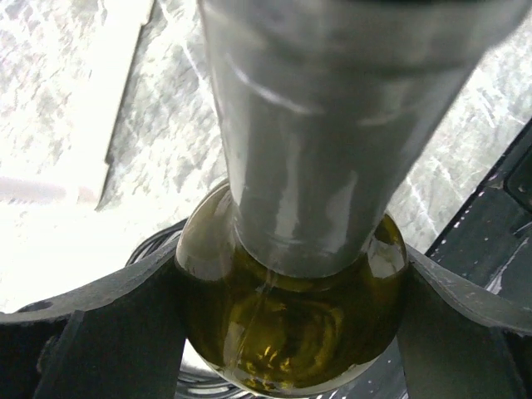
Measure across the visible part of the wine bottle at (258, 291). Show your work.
Physical span ≈ 6.6 cm
Edges: (182, 277), (399, 319)
Span in the image = √((399 - 182)² + (319 - 277)²) = 221 px
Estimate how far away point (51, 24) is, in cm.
31.4
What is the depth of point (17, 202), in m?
0.217
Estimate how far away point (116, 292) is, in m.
0.086
